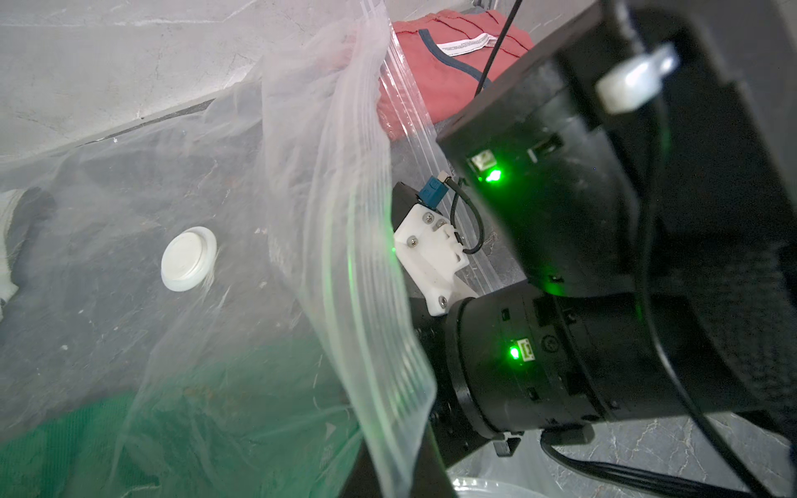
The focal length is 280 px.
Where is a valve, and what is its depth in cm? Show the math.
Position in the image: (188, 259)
Opposite edges: (168, 243), (207, 274)
Apparent size = √((207 − 168)² + (274 − 243)²) = 50 px
Actual size ≈ 4.8 cm
Depth = focal length × actual size / apparent size = 280 × 4.8 / 50 = 26.9 cm
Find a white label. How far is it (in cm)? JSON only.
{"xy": [468, 42], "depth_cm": 40.0}
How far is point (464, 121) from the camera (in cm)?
7.2
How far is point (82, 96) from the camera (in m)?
0.320
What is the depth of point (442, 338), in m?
0.123
